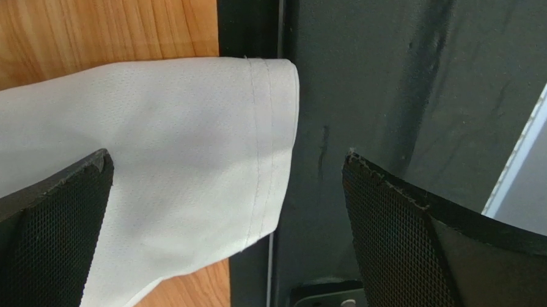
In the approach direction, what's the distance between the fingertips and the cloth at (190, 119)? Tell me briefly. Close to 1.3 centimetres.
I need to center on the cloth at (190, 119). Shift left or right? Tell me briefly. Easy: left.
